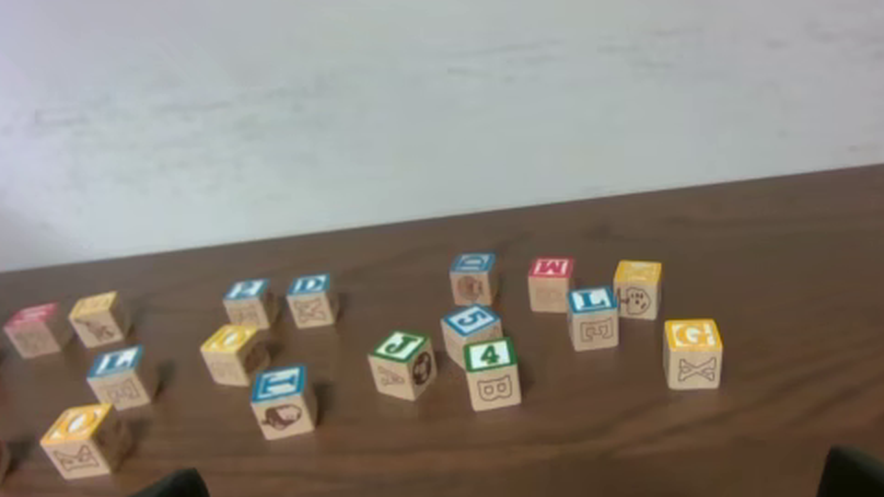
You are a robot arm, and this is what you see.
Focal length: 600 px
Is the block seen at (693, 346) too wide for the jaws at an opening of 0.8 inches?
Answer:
Yes.
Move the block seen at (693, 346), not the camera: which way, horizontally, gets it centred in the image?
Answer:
Left.
